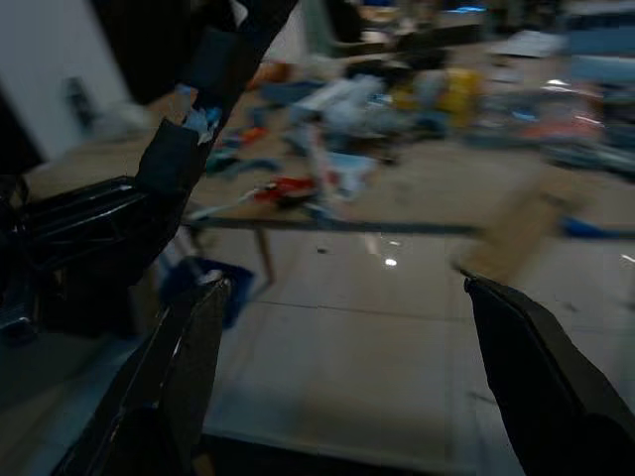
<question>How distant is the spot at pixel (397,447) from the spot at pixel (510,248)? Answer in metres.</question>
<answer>0.710 meters</answer>
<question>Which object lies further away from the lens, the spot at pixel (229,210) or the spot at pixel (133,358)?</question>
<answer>the spot at pixel (229,210)</answer>
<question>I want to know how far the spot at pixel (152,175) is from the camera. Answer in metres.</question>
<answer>0.171 meters</answer>
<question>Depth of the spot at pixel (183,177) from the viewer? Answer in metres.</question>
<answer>0.178 meters</answer>
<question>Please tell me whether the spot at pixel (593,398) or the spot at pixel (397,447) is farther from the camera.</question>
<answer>the spot at pixel (397,447)</answer>
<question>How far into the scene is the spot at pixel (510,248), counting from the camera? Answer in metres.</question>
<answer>0.285 meters</answer>
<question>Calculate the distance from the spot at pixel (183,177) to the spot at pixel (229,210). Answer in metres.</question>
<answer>0.253 meters</answer>
